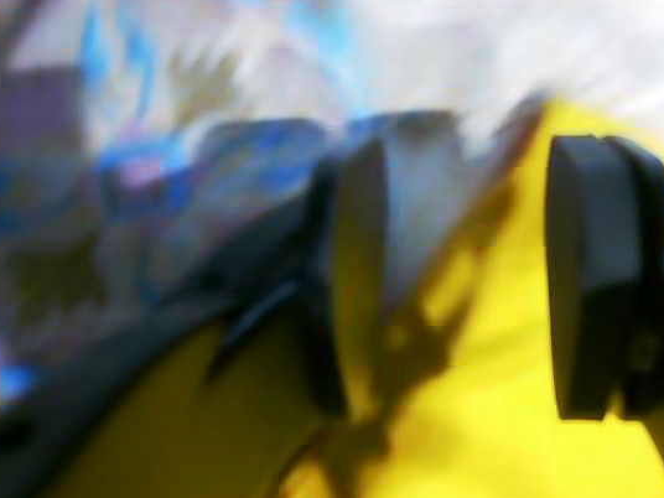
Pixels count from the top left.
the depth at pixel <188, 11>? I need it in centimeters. About 13.3 cm from the camera.
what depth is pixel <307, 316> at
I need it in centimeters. Around 9.2 cm.
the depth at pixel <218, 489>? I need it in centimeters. The camera is 8.4 cm from pixel <218, 489>.
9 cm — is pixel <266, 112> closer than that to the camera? No.
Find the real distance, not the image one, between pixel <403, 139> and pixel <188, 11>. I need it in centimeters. It's about 4.7 cm.
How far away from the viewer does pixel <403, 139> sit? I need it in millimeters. 144 mm, roughly.
